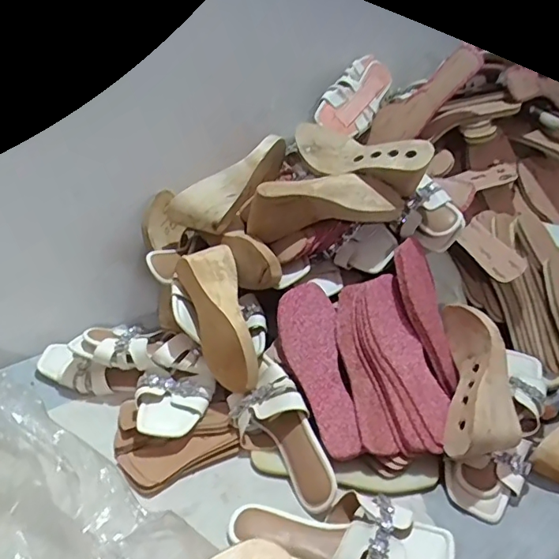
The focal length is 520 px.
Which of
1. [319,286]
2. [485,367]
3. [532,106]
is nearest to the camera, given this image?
[485,367]

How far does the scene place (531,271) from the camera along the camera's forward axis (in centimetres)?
75.3

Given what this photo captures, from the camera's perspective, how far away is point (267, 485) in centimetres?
65.1

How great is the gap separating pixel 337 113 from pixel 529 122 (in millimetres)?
302

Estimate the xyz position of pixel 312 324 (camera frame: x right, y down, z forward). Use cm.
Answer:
(4.6, 6.2, 72.6)

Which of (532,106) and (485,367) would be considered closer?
(485,367)

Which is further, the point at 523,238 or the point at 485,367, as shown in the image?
the point at 523,238

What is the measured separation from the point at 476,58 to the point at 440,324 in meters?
0.367

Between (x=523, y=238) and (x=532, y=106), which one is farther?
(x=532, y=106)

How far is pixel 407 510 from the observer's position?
0.606 m

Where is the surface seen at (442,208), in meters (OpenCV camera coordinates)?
(0.231, -0.100, 0.738)

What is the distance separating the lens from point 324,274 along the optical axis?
2.635ft

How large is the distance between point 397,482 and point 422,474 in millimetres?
33

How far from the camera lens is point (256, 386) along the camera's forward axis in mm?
708

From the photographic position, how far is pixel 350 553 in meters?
0.560

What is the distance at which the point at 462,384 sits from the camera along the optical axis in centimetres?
67.7

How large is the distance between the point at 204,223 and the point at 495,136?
0.459m

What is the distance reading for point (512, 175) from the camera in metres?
0.806

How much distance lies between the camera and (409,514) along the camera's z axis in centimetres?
60.1

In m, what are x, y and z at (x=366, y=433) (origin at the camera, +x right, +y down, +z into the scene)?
(0.111, 0.195, 0.660)

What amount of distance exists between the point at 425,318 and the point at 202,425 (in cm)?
33.9

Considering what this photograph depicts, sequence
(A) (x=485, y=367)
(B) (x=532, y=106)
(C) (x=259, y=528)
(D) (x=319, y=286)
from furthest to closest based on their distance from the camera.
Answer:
(B) (x=532, y=106)
(D) (x=319, y=286)
(A) (x=485, y=367)
(C) (x=259, y=528)

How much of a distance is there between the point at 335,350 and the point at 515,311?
10.91 inches
